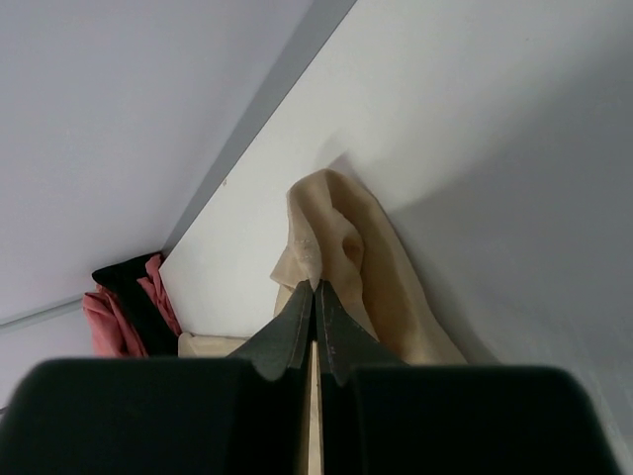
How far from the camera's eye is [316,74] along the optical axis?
0.178m

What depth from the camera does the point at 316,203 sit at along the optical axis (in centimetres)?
16.2

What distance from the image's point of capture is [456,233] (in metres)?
0.139

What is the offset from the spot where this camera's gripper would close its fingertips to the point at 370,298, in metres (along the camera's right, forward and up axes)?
(0.024, 0.017, -0.006)

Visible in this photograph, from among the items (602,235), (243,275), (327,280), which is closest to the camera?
(602,235)

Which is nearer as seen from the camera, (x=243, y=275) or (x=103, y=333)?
(x=243, y=275)

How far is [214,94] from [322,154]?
0.102m

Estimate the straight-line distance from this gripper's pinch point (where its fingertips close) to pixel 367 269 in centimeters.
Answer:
2.9

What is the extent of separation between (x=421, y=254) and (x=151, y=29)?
15.5 centimetres

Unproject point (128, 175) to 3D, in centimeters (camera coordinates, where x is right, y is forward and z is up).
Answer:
(-15.9, 32.2, 5.6)

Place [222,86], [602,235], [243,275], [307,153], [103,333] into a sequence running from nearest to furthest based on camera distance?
[602,235] < [307,153] < [222,86] < [243,275] < [103,333]

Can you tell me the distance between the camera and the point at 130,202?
38.8 cm

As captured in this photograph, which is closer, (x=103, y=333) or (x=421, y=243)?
(x=421, y=243)

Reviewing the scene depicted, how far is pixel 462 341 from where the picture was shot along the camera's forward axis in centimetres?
15.1

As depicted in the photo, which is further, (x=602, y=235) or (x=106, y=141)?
(x=106, y=141)

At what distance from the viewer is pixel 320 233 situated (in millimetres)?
157

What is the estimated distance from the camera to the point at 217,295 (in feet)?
1.365

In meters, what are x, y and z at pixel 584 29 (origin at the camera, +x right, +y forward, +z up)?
(0.065, 0.093, 0.052)

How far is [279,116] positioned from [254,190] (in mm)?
66

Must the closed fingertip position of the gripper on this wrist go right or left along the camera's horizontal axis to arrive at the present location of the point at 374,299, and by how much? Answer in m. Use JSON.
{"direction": "right", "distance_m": 0.025}

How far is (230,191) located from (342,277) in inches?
6.85

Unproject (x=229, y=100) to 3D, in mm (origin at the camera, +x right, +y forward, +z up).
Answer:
(-59, 260, 96)

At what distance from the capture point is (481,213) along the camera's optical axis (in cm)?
12.9

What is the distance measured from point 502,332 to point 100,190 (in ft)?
1.076

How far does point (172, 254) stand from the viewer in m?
0.541

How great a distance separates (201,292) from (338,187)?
1.118ft

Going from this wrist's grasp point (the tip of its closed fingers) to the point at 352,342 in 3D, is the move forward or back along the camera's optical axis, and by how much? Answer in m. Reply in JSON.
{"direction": "back", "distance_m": 0.064}
